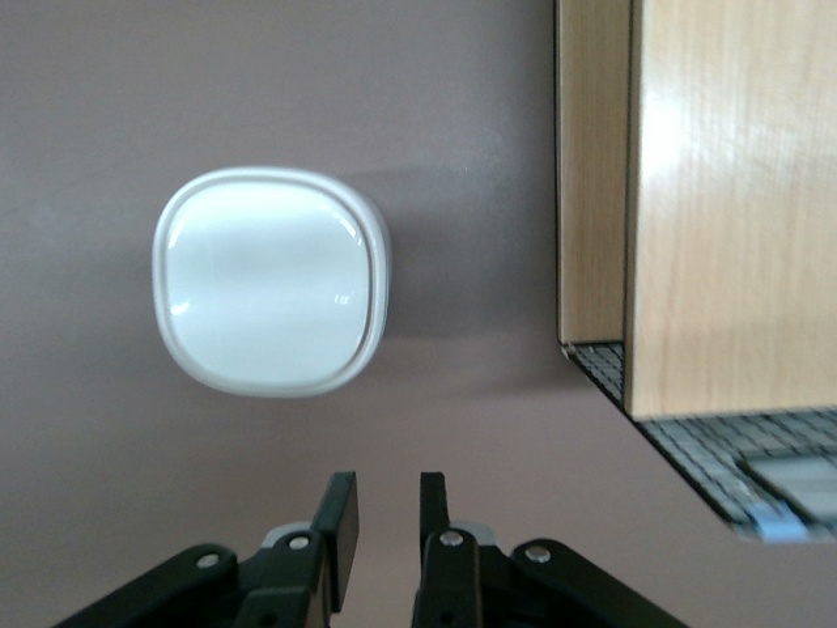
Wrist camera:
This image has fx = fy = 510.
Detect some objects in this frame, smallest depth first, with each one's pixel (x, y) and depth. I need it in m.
- light wooden box: [697, 139], 0.240 m
- black keyboard: [708, 452], 0.240 m
- white plastic container: [268, 281], 0.283 m

